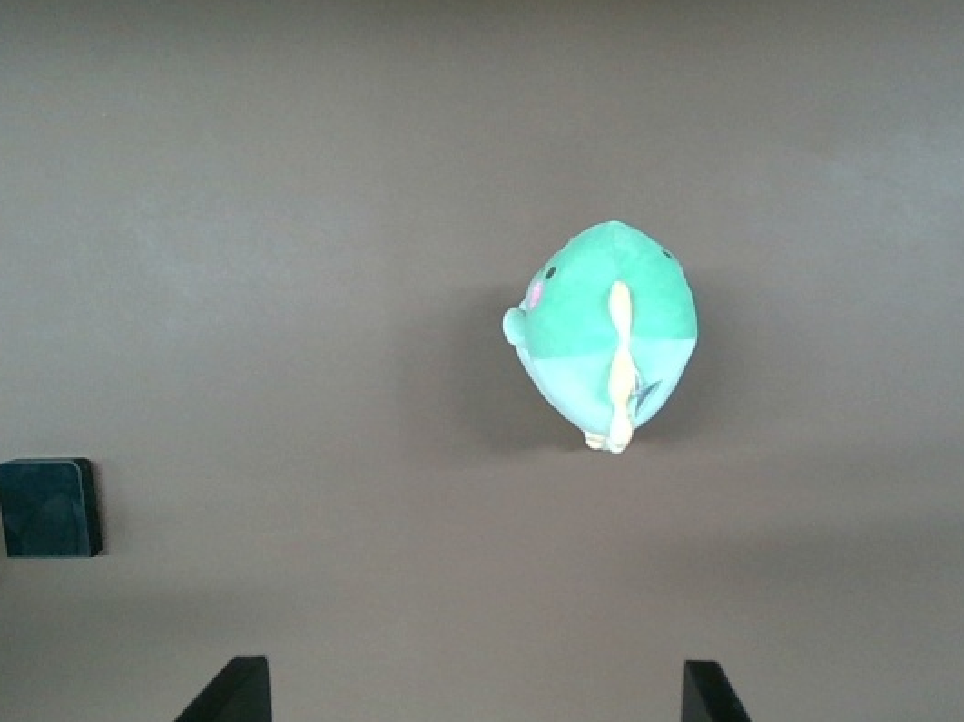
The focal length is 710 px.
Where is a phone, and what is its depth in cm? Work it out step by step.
Pixel: (48, 507)
Opposite edges: (46, 457), (53, 557)
Apparent size = sqrt((53 - 46)^2 + (557 - 457)^2) = 100 px
True size: about 8.5 cm
Distance = focal length * true size / apparent size = 710 * 8.5 / 100 = 60.4 cm
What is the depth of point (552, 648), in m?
0.605
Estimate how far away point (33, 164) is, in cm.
55.7
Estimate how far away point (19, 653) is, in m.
0.615
